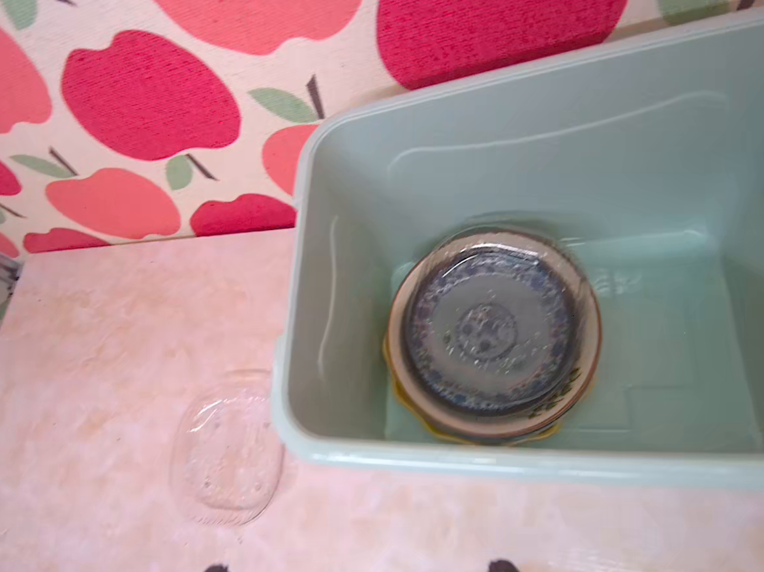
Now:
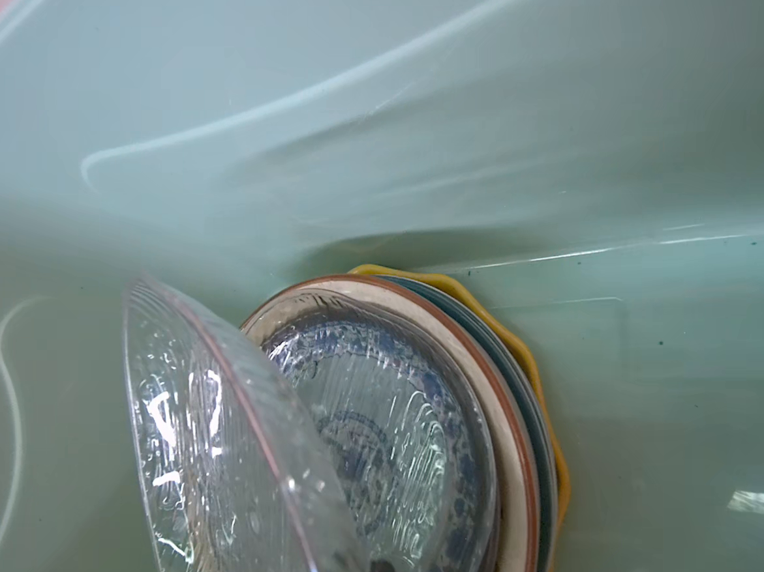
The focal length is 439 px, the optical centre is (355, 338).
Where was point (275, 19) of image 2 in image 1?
[541, 112]
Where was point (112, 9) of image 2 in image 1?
[494, 98]
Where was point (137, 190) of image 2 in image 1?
[411, 174]
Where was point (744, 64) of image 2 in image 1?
[665, 153]
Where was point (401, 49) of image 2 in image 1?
[572, 129]
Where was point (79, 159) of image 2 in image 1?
[406, 152]
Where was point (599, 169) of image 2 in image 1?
[612, 191]
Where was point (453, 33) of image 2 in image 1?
[590, 127]
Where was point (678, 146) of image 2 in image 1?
[641, 183]
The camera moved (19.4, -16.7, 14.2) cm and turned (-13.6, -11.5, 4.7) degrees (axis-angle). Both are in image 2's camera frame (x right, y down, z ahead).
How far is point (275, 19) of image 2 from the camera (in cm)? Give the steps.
Match in image 1: (541, 112)
Lens distortion: small, but non-square pixels can throw off triangulation
Estimated depth ≈ 9.9 cm
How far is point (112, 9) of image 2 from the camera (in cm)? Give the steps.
Match in image 1: (494, 98)
Lens distortion: small, but non-square pixels can throw off triangulation
Estimated depth ≈ 10.0 cm
